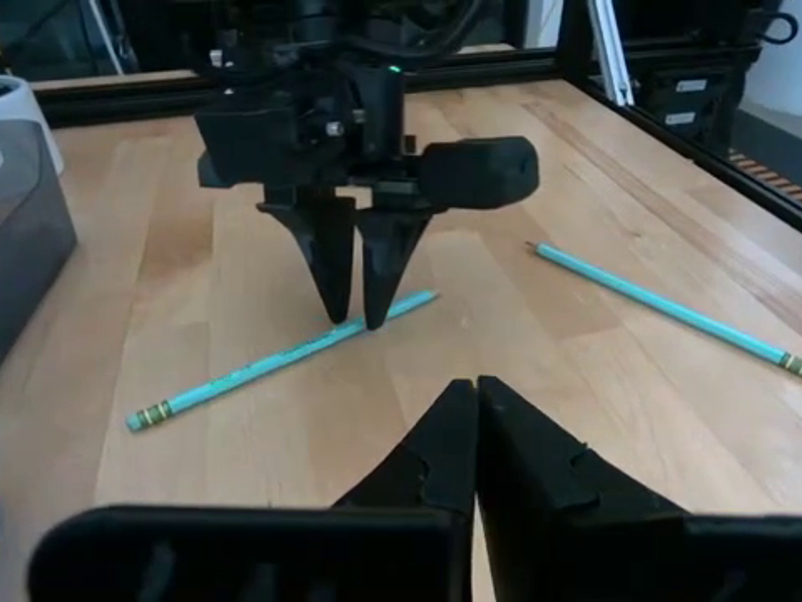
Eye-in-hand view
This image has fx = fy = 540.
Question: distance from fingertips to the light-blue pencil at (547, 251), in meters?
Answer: 0.276 m.

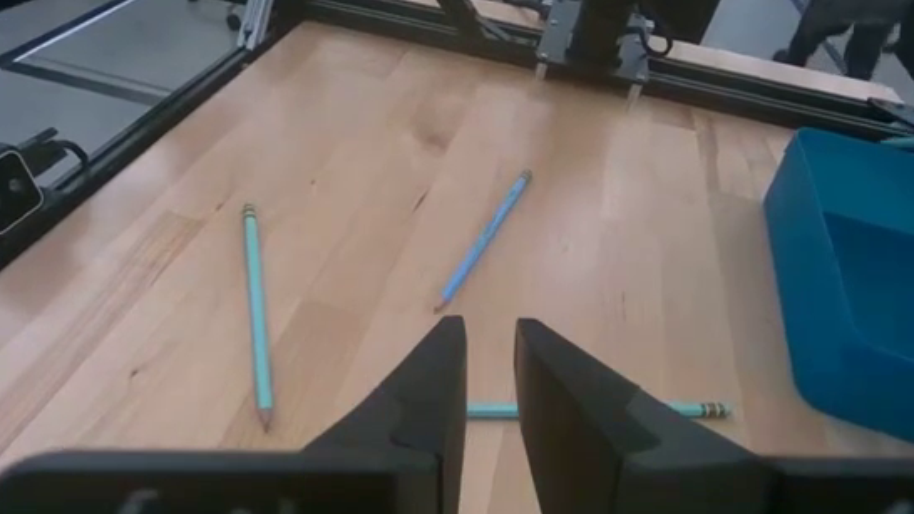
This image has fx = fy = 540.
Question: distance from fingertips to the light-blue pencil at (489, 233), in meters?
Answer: 0.306 m.

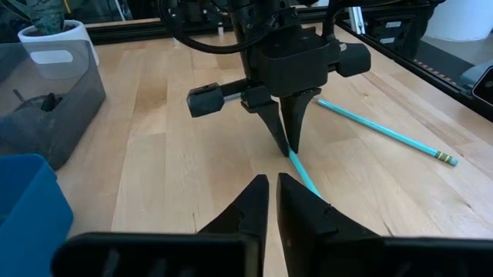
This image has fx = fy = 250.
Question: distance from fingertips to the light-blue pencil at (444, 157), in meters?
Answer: 0.263 m.

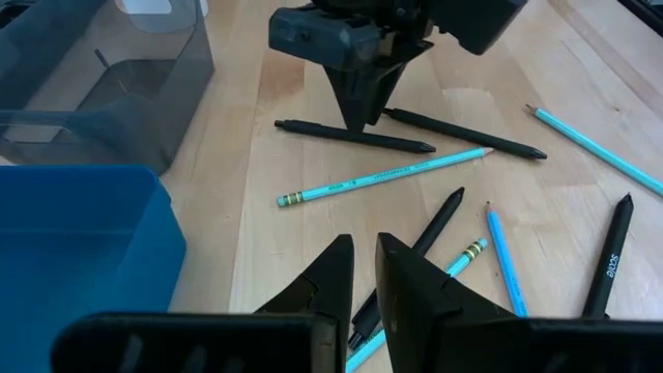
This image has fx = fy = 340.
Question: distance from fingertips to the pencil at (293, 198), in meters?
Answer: 0.157 m.

